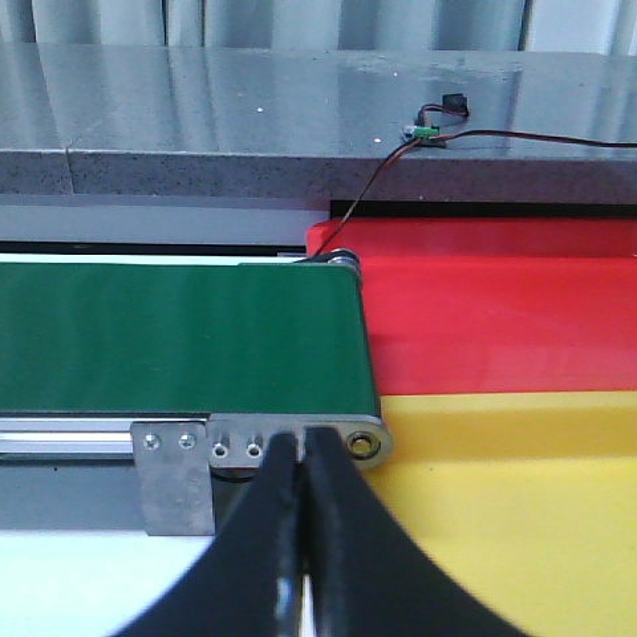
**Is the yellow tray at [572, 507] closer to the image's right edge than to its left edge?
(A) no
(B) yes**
(B) yes

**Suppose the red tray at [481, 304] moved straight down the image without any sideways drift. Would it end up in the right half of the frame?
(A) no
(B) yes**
(B) yes

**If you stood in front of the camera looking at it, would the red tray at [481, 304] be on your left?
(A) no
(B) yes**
(B) yes

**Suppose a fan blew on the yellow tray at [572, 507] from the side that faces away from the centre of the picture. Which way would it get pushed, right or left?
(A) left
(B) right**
(A) left

